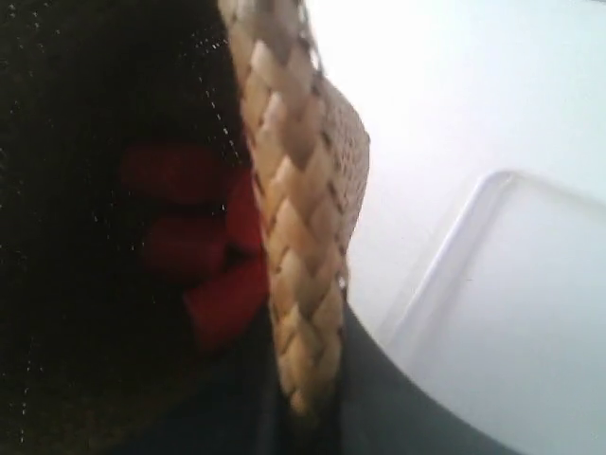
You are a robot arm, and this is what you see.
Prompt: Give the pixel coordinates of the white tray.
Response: (530, 313)

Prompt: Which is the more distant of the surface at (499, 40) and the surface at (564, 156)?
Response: the surface at (499, 40)

